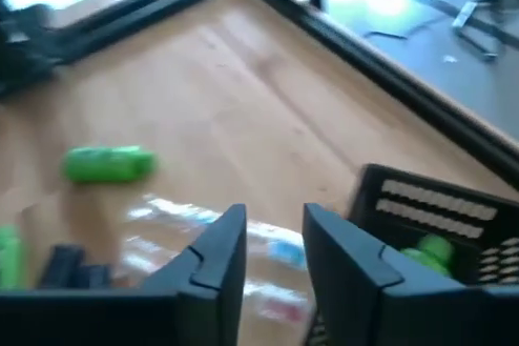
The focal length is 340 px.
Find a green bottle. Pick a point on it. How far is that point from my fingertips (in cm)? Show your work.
Where the fingertips would meet: pixel (281, 214), depth ≈ 10.9 cm
Green bottle: pixel (95, 165), depth ≈ 35.2 cm
Ahead = object depth - fingertip depth = 35.2 - 10.9 = 24.3 cm
Right of the fingertips ≈ -16.9 cm
Down from the fingertips ≈ -0.9 cm
Distance = √(ahead² + right² + down²) = √(24.3² + (-16.9)² + (-0.9)²) = 29.6 cm
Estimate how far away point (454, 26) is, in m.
1.648
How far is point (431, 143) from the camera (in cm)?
32.9
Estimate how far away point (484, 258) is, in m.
0.251
